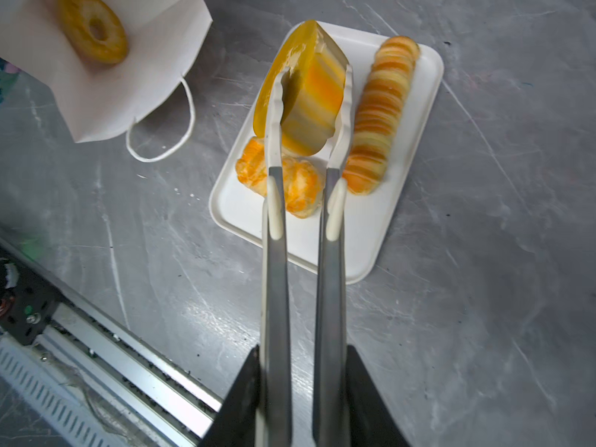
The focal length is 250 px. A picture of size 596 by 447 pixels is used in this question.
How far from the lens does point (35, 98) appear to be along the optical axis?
0.446 m

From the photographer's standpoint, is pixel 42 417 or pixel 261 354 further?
pixel 42 417

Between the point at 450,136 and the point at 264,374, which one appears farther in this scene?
the point at 450,136

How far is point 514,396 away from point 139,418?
403mm

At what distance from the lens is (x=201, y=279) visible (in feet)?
1.066

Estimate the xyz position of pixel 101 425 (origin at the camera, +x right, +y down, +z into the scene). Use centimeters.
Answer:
(-23.3, 22.4, 30.6)

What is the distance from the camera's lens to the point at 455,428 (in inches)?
9.77

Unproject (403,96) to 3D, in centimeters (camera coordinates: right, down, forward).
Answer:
(12.9, -14.4, 29.9)

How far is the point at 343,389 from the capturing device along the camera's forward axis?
0.256 feet

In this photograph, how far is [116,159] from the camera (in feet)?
1.271

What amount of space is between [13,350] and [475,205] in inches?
24.20

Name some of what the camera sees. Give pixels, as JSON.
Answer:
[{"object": "ring", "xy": [115, 46]}]

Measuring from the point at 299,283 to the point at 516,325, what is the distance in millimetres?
226

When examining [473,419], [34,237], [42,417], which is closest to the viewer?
[473,419]

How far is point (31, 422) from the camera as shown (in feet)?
1.056

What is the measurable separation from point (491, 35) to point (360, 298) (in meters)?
0.362

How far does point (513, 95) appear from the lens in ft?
0.982

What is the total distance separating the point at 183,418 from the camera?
0.295 meters
